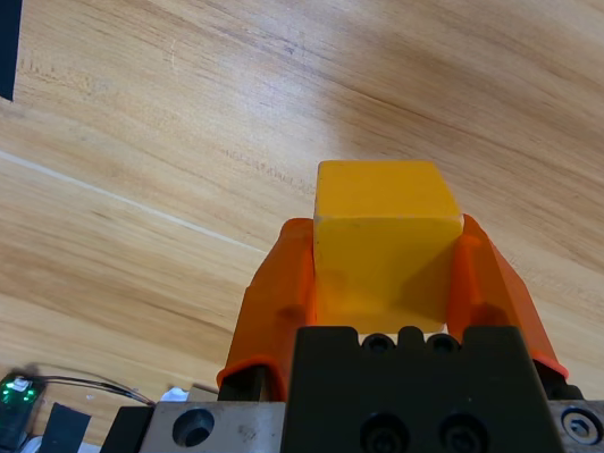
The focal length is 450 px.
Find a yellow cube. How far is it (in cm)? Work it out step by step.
Location: (388, 223)
Edges: (315, 246), (453, 246)
Apparent size = 453 - 315 = 138 px
Actual size ~ 3.8 cm
Distance from the camera = focal length * actual size / apparent size = 450 * 3.8 / 138 = 12.4 cm
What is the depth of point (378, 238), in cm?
12.0
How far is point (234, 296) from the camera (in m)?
0.247
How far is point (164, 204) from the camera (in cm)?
22.0
